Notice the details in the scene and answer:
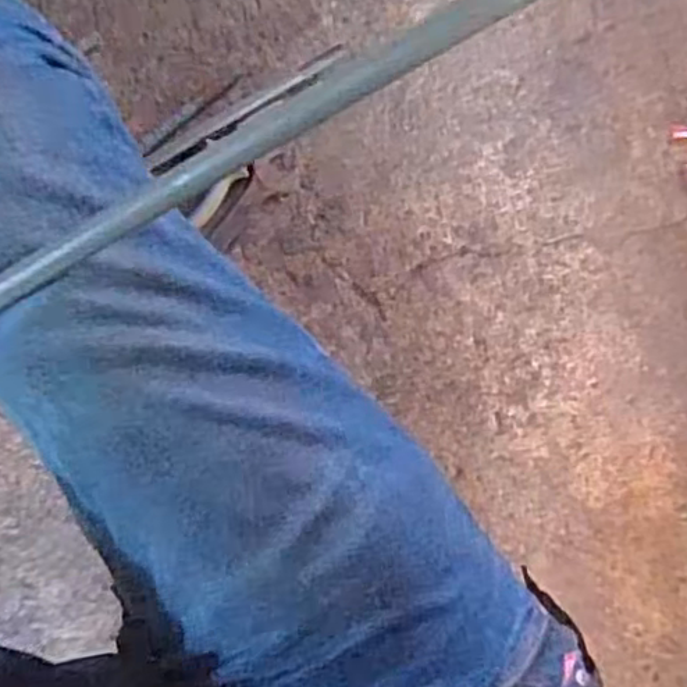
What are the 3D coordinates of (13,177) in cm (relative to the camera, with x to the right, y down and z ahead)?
(-12.0, -6.1, 29.5)

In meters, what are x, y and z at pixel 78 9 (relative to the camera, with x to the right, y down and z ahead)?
(-0.240, -0.304, 0.723)

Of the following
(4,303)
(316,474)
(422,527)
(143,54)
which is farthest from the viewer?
(143,54)

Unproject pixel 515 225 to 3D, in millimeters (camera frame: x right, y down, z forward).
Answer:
(166, -113, 761)

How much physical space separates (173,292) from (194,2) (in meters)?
0.511

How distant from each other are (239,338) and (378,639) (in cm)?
16.7

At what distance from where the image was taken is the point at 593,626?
757mm

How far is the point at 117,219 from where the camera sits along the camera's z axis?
27.3cm

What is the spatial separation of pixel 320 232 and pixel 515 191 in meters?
0.193

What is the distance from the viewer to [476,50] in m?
0.762

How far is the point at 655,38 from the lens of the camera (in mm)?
777

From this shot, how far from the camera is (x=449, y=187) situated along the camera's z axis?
0.754 meters

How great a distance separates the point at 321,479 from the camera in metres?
0.362

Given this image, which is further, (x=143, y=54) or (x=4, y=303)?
(x=143, y=54)

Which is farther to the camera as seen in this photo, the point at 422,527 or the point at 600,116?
the point at 600,116

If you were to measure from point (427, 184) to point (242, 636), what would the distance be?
0.484m

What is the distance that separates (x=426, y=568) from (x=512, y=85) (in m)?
0.529

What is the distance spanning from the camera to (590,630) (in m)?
0.759

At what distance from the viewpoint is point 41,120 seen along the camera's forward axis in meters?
0.310

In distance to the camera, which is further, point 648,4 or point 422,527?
point 648,4

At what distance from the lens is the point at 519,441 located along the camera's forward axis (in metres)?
0.754

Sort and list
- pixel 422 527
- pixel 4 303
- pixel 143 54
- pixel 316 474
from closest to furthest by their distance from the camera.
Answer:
pixel 4 303, pixel 316 474, pixel 422 527, pixel 143 54

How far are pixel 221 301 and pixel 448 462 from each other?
454mm
